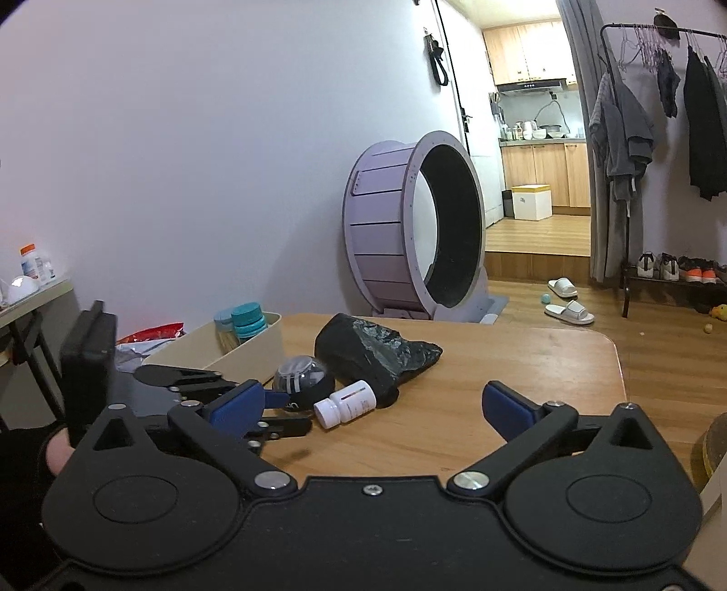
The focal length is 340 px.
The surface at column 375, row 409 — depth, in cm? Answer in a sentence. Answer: Relative to the camera, the surface at column 375, row 409 sits at a depth of 34.9cm.
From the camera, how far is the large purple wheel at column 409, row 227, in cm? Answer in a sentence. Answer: The large purple wheel at column 409, row 227 appears at a camera distance of 111.9cm.
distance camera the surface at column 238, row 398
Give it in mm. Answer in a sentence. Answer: The distance between the lens and the surface at column 238, row 398 is 106mm.
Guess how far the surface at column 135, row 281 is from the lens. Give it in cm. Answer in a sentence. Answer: The z-distance from the camera to the surface at column 135, row 281 is 78.0cm.
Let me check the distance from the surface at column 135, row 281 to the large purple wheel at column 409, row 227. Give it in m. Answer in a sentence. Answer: The large purple wheel at column 409, row 227 lies at a distance from the surface at column 135, row 281 of about 0.879m.
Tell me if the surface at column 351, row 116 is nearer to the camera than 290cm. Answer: Yes.
